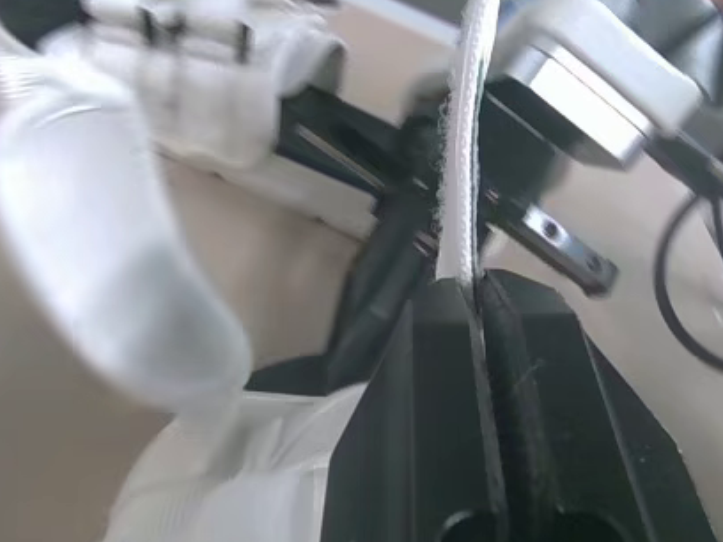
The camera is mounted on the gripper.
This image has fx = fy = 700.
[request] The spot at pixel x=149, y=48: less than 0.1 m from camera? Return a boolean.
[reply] false
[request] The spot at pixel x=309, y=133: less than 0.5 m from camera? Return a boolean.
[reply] true
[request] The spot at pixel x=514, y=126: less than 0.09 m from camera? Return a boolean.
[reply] false
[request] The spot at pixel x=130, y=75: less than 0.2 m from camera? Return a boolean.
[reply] false
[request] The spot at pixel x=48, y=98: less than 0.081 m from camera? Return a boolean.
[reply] false
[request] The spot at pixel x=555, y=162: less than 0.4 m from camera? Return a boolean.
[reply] true
